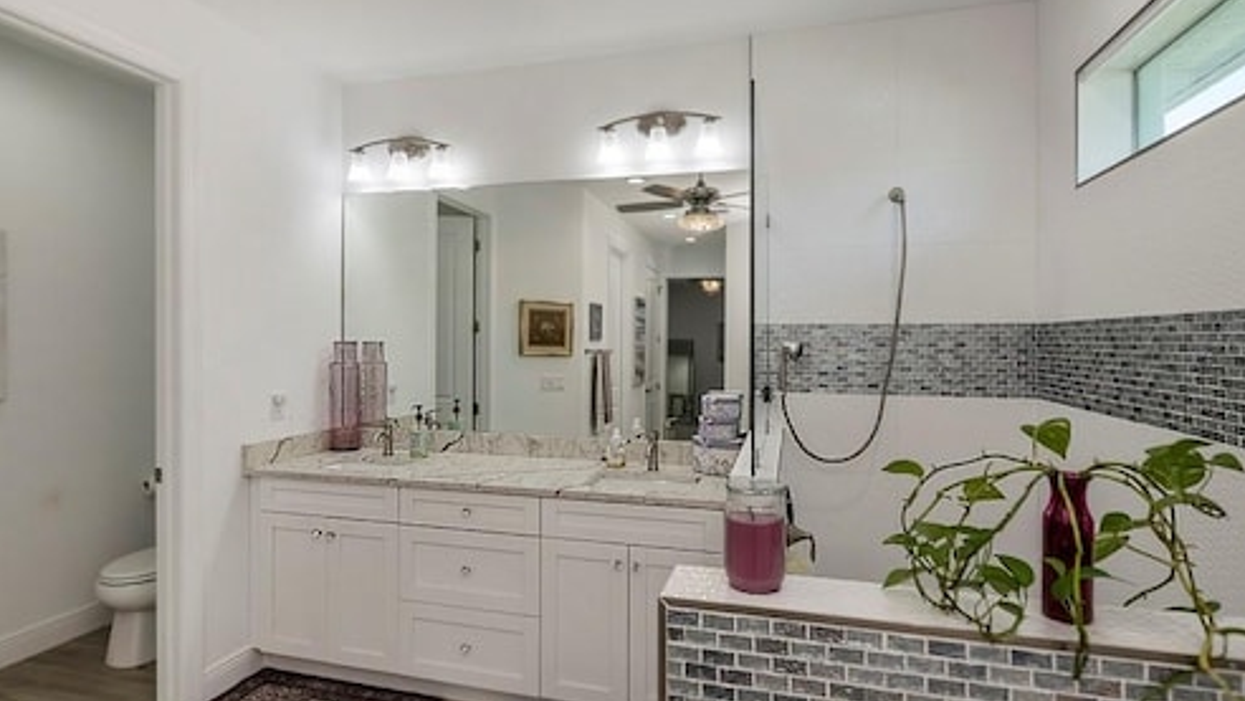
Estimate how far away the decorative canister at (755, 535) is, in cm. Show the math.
Edges: (753, 477), (753, 594)
True size: about 18.2 cm
Size in pixels = 594 - 477 = 117 px
Focal length: about 650 px
Distance from the camera = focal length * true size / size in pixels = 650 * 18.2 / 117 = 101.1 cm
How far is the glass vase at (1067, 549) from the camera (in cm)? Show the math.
Edges: (1069, 472), (1069, 624)
True size: about 20.6 cm
Size in pixels = 624 - 472 = 152 px
Distance from the camera = focal length * true size / size in pixels = 650 * 20.6 / 152 = 88.1 cm
